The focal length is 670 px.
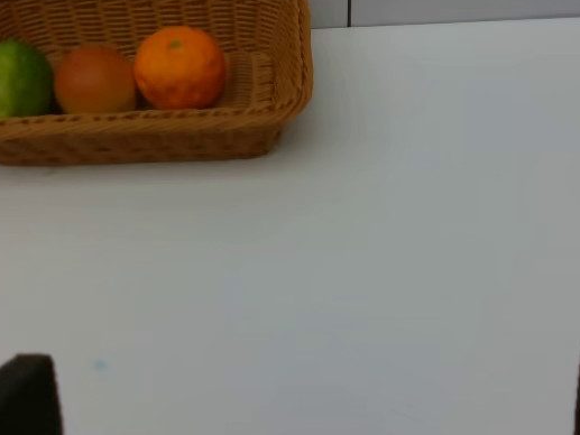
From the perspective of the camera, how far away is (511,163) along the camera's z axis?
0.53 m

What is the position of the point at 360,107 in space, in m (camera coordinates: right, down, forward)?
(0.062, -0.097, 0.589)

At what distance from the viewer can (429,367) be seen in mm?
415

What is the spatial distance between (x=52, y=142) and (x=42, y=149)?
0.02 meters

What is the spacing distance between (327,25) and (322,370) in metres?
0.39

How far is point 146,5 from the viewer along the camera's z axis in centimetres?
62.0

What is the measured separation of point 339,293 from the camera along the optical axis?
1.495 feet

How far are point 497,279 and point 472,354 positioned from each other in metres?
0.06

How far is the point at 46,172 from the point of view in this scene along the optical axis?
554 millimetres

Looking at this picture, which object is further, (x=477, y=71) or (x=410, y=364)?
(x=477, y=71)

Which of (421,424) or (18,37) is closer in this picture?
(421,424)

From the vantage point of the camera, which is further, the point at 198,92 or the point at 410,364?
the point at 198,92

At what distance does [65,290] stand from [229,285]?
0.11m

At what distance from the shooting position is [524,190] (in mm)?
511

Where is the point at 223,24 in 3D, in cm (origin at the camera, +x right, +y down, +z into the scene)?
(-6.2, -18.0, 63.0)

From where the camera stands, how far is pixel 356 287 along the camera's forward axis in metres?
0.46

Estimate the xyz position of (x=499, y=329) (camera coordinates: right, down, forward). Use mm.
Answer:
(133, 71, 430)

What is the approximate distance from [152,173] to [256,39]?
6.98 inches

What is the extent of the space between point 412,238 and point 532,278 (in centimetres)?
8.4

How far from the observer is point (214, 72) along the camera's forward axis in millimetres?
551

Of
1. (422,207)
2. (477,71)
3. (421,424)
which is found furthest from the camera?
(477,71)

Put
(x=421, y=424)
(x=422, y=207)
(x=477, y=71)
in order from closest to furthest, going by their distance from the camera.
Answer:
(x=421, y=424)
(x=422, y=207)
(x=477, y=71)

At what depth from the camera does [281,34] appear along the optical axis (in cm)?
60.9
